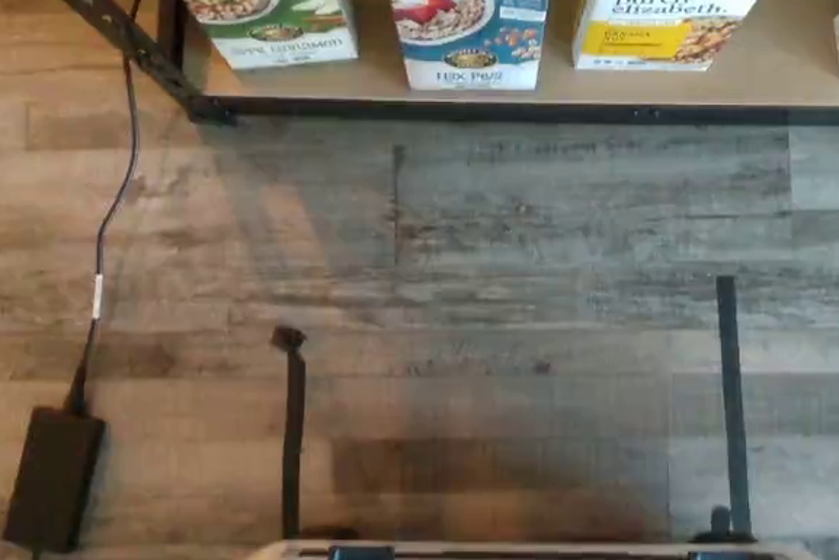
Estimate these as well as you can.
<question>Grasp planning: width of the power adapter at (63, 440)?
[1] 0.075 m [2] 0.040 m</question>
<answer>1</answer>
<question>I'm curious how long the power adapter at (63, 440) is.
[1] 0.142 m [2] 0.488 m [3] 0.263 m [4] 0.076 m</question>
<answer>1</answer>
